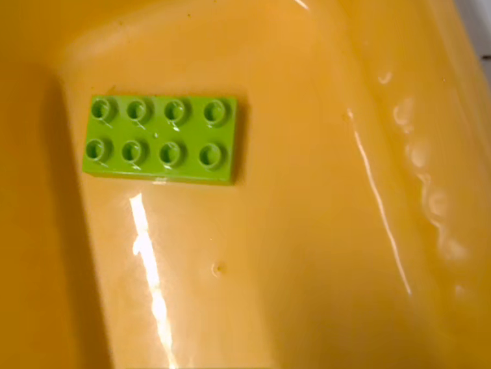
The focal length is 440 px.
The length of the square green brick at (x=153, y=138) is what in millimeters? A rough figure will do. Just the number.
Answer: 63
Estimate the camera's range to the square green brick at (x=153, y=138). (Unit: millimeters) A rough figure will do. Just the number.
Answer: 177
